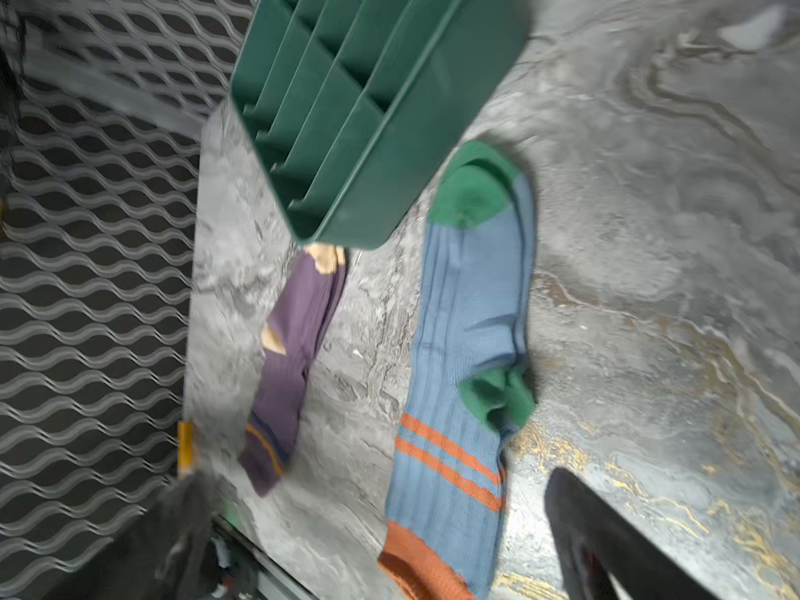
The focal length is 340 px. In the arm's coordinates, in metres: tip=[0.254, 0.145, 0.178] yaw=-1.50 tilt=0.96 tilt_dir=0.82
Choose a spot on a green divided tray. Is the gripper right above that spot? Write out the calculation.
Green divided tray: pixel (410, 85)
Going straight down, the gripper lands at: (566, 419)
Gap right in the image ~ -0.048 m
Gap up in the image ~ 0.195 m
Image right, in the arm's axes = (cos(yaw), sin(yaw)) = (cos(-1.50), sin(-1.50)) = (0.071, -0.997)
Image up, in the arm's axes = (-sin(yaw), cos(yaw)) = (0.997, 0.071)
Move = gap right * image right + gap up * image up = -0.048 * (0.071, -0.997) + 0.195 * (0.997, 0.071) = (0.191, 0.062) m
New position = tip + move = (0.254, 0.145) + (0.191, 0.062) = (0.445, 0.207) m
Length of the move = sqrt(0.191**2 + 0.062**2) = 0.201 m
Lined up (within 0.02 m)? 0.201 >= 0.02, so no
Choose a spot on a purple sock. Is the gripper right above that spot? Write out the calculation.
Purple sock: pixel (308, 301)
Going straight down, the gripper lands at: (566, 419)
Gap right in the image ~ -0.262 m
Gap up in the image ~ 0.099 m
Image right, in the arm's axes = (cos(yaw), sin(yaw)) = (cos(-1.50), sin(-1.50)) = (0.071, -0.997)
Image up, in the arm's axes = (-sin(yaw), cos(yaw)) = (0.997, 0.071)
Move = gap right * image right + gap up * image up = -0.262 * (0.071, -0.997) + 0.099 * (0.997, 0.071) = (0.080, 0.268) m
New position = tip + move = (0.254, 0.145) + (0.080, 0.268) = (0.334, 0.413) m
Length of the move = sqrt(0.080**2 + 0.268**2) = 0.280 m
Lined up (within 0.02 m)? 0.280 >= 0.02, so no
